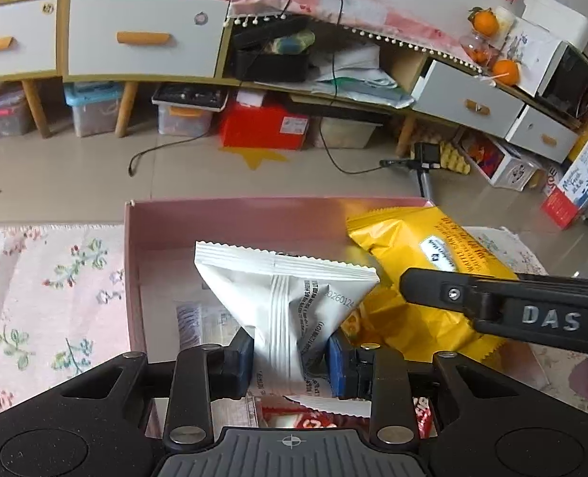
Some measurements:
**i need the depth for the table at pixel (x=7, y=307)
(in centimetres) Return JSON.**
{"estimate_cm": 17.2}

**is the camera less than 44 centimetres away from the spot at pixel (x=114, y=81)
Return JSON.**
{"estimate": false}

**From this vantage point, how far off is the spot at pixel (x=411, y=54) (centimetres)? Return JSON.**
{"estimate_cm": 88.2}

**Please determine how far apart the white snack packet at pixel (x=288, y=298) and the spot at pixel (x=296, y=145) are. (in centimetres) Return JSON.**
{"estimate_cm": 91.0}

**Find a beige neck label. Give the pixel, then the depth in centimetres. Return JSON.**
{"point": null, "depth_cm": null}

